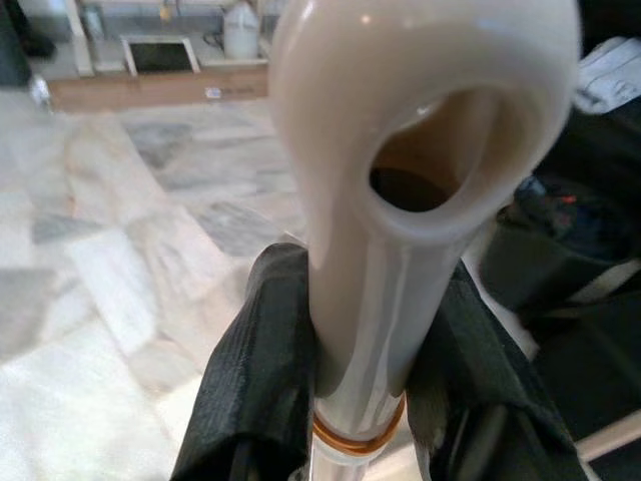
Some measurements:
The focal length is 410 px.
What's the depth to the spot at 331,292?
6.0cm
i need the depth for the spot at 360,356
6.6cm
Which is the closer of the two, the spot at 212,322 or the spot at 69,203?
the spot at 212,322
